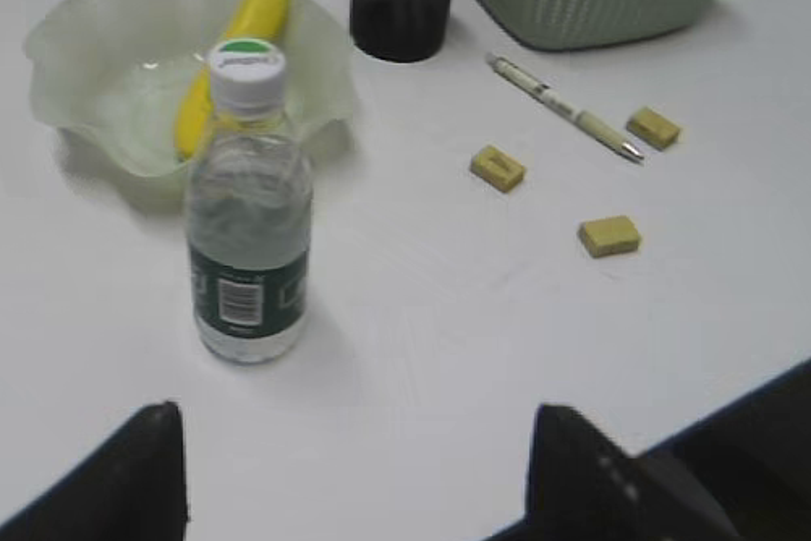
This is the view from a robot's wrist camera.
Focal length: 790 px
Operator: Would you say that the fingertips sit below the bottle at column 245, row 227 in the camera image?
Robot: Yes.
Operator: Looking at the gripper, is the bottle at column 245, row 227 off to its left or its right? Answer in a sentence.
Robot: To bring the tool in line with the bottle at column 245, row 227, nudge it left.
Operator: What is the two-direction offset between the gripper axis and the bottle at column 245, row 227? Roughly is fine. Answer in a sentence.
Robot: The alignment correction needed for the bottle at column 245, row 227 in the end effector's frame is 0.04 m left and 0.04 m down.
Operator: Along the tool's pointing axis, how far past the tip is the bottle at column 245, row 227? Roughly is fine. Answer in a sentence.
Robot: The along-axis distance from the fingertips to the bottle at column 245, row 227 works out to 0.23 m.
